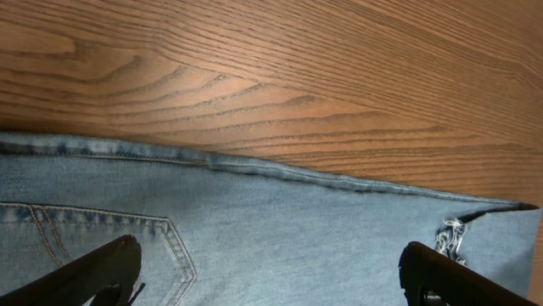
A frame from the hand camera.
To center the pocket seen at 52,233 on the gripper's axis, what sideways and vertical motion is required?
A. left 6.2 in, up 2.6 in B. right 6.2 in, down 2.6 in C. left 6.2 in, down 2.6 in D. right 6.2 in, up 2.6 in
C
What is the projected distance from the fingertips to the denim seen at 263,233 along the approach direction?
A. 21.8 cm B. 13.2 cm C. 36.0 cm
B
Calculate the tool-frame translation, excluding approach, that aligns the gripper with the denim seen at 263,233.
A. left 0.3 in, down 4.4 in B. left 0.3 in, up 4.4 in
A
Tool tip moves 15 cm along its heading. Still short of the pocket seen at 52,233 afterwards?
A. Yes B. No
B
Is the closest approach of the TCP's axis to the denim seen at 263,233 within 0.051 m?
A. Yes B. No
B
